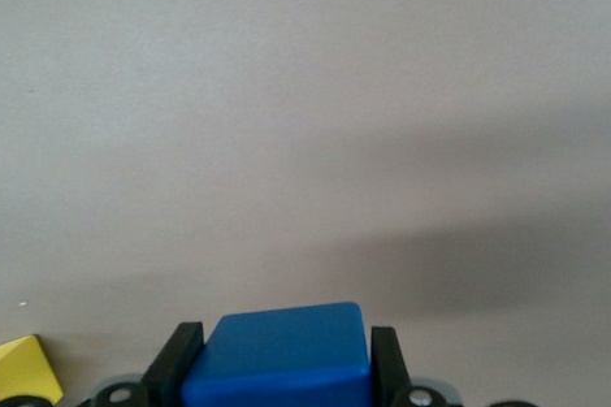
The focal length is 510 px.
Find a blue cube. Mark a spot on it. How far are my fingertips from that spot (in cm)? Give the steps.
Where the fingertips would meet: pixel (289, 352), depth ≈ 16.4 cm
Blue cube: pixel (277, 389), depth ≈ 12.4 cm
Ahead = object depth − fingertip depth = 12.4 − 16.4 = -4.0 cm
Right of the fingertips ≈ 0.0 cm
Down from the fingertips ≈ -0.6 cm
Total distance = √(ahead² + right² + down²) = √((-4.0)² + 0.0² + (-0.6)²) = 4.0 cm
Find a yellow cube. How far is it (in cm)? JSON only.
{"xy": [14, 368], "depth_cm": 31.8}
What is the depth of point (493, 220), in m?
0.316
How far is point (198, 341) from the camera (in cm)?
15.2
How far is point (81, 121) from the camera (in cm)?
31.8
